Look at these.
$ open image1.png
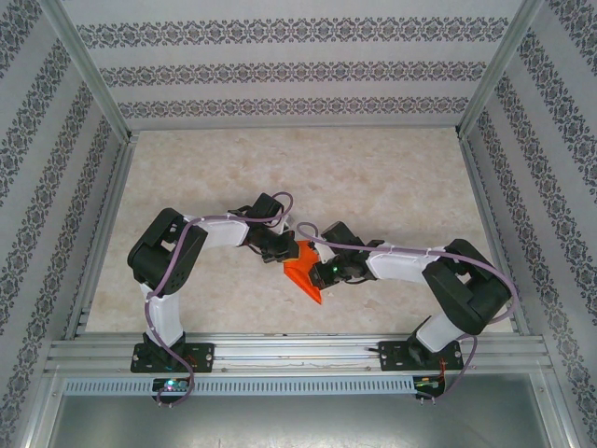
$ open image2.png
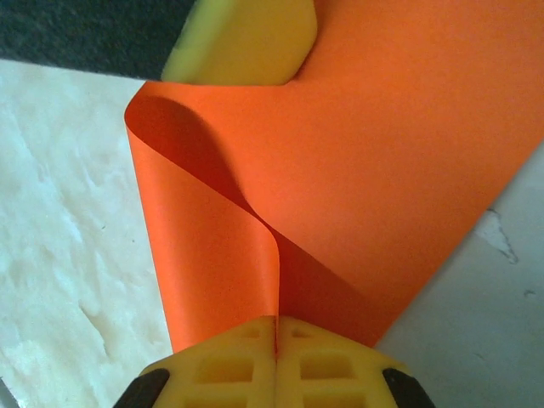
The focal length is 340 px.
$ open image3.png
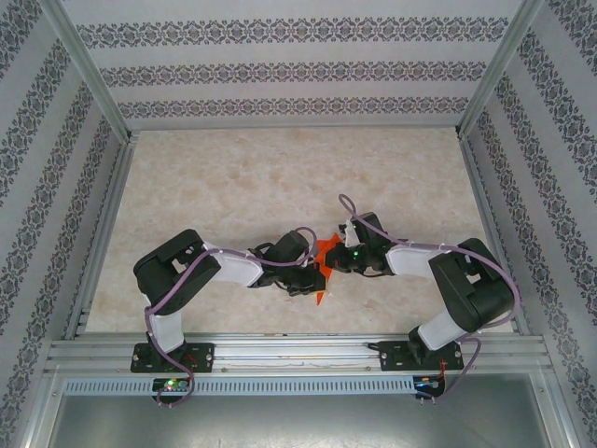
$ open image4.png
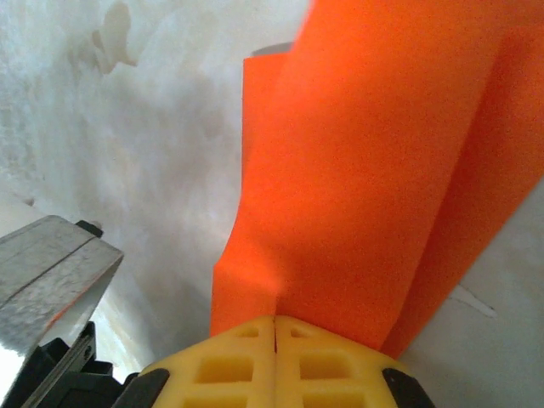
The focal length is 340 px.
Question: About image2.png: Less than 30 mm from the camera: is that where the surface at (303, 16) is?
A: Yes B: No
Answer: B

